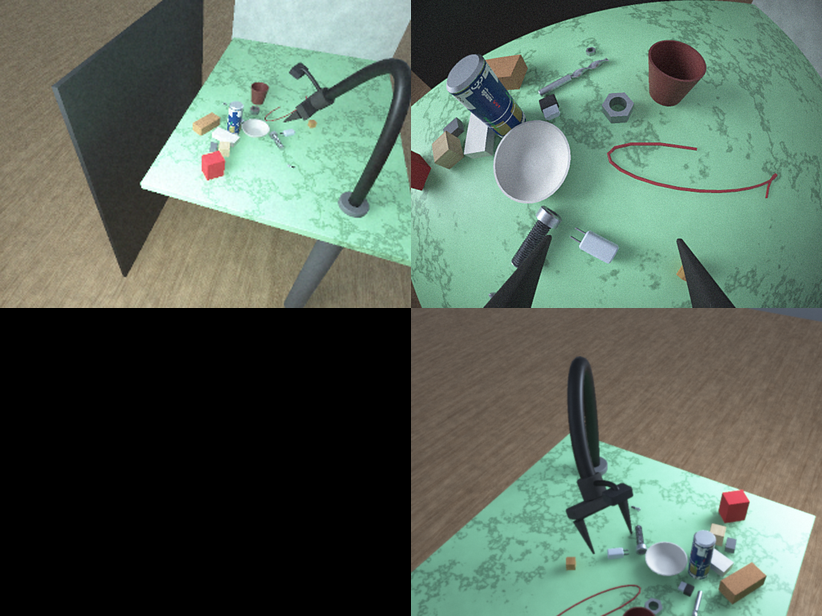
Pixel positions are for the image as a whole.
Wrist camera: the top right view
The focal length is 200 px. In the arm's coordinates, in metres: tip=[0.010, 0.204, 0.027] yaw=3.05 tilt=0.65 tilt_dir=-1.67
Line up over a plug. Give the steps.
Plug: pixel (597, 246)
Spot straight below the gripper: (614, 233)
Gap right in the image ≈ -0.019 m
Gap up in the image ≈ -0.014 m
Image right, in the arm's axes = (cos(yaw), sin(yaw)) = (cos(3.05), sin(3.05)) = (-0.996, 0.091)
Image up, in the arm's axes = (-sin(yaw), cos(yaw)) = (-0.091, -0.996)
Move = gap right * image right + gap up * image up = -0.019 * (-0.996, 0.091) + (-0.014) * (-0.091, -0.996) = (0.020, 0.012) m
Target = tip + move = (0.010, 0.204) + (0.020, 0.012) = (0.030, 0.216) m
Length of the move = sqrt(0.020^2 + 0.012^2) = 0.023 m
Already lined up (within 0.02 m)? 0.023 >= 0.02, so no
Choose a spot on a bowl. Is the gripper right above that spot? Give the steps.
Bowl: pixel (531, 162)
Spot straight below the gripper: (614, 233)
Gap right in the image ≈ -0.116 m
Gap up in the image ≈ 0.088 m
Image right, in the arm's axes = (cos(yaw), sin(yaw)) = (cos(3.05), sin(3.05)) = (-0.996, 0.091)
Image up, in the arm's axes = (-sin(yaw), cos(yaw)) = (-0.091, -0.996)
Move = gap right * image right + gap up * image up = -0.116 * (-0.996, 0.091) + 0.088 * (-0.091, -0.996) = (0.108, -0.098) m
Target = tip + move = (0.010, 0.204) + (0.108, -0.098) = (0.118, 0.106) m
Length of the move = sqrt(0.108^2 + (-0.098)^2) = 0.146 m
Lined up (within 0.02 m)? 0.146 >= 0.02, so no
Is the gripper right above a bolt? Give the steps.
Bolt: pixel (536, 234)
Spot straight below the gripper: (614, 233)
Gap right in the image ≈ -0.090 m
Gap up in the image ≈ -0.005 m
Image right, in the arm's axes = (cos(yaw), sin(yaw)) = (cos(3.05), sin(3.05)) = (-0.996, 0.091)
Image up, in the arm's axes = (-sin(yaw), cos(yaw)) = (-0.091, -0.996)
Move = gap right * image right + gap up * image up = -0.090 * (-0.996, 0.091) + (-0.005) * (-0.091, -0.996) = (0.090, -0.003) m
Target = tip + move = (0.010, 0.204) + (0.090, -0.003) = (0.100, 0.201) m
Length of the move = sqrt(0.090^2 + (-0.003)^2) = 0.090 m
Lined up (within 0.02 m)? 0.090 >= 0.02, so no
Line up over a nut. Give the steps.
Nut: pixel (618, 100)
Spot straight below the gripper: (614, 233)
Gap right in the image ≈ 0.000 m
Gap up in the image ≈ 0.181 m
Image right, in the arm's axes = (cos(yaw), sin(yaw)) = (cos(3.05), sin(3.05)) = (-0.996, 0.091)
Image up, in the arm's axes = (-sin(yaw), cos(yaw)) = (-0.091, -0.996)
Move = gap right * image right + gap up * image up = 0.000 * (-0.996, 0.091) + 0.181 * (-0.091, -0.996) = (-0.016, -0.180) m
Target = tip + move = (0.010, 0.204) + (-0.016, -0.180) = (-0.006, 0.024) m
Length of the move = sqrt((-0.016)^2 + (-0.180)^2) = 0.181 m
Already lined up (within 0.02 m)? 0.181 >= 0.02, so no
